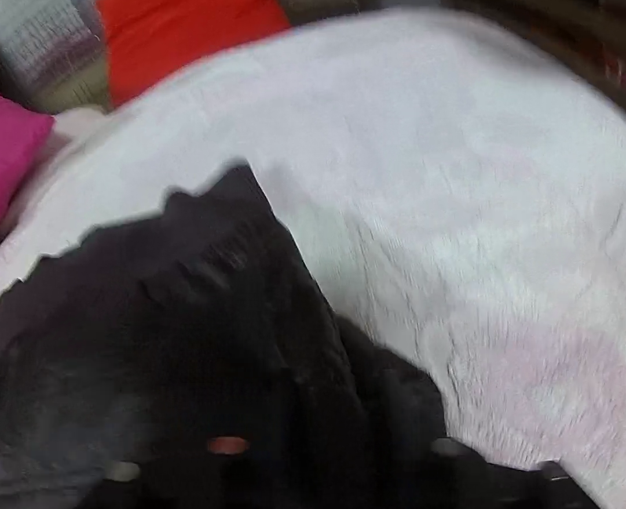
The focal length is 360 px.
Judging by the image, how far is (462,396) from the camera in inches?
5.30

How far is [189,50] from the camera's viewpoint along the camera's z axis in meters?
0.564

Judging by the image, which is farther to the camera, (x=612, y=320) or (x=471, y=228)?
(x=471, y=228)

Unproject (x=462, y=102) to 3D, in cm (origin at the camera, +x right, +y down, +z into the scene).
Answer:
(12.4, -13.2, 26.4)

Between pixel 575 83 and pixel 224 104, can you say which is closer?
pixel 575 83

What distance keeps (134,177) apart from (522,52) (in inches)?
18.18

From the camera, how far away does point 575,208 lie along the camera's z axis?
17.5 cm

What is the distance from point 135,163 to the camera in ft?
1.190

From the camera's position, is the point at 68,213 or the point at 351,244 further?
the point at 68,213

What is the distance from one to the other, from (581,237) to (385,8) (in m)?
0.874

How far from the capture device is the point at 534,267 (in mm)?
160

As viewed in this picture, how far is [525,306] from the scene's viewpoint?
15.0 cm

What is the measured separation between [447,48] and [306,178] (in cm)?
26.2

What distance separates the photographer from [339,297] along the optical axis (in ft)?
0.596

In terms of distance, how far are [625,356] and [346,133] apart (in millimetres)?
244

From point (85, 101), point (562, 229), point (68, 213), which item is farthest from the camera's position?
point (85, 101)

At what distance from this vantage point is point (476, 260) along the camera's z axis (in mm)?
172

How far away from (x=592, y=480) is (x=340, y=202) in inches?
8.21

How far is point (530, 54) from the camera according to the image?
1.023 ft

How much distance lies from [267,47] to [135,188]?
1.050 feet

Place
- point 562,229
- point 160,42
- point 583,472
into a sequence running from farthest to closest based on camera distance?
point 160,42 > point 562,229 > point 583,472

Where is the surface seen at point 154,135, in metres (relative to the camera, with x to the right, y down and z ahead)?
(-0.195, -0.148, 0.391)

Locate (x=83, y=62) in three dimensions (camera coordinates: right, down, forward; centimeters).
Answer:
(-63.5, -53.8, 72.2)
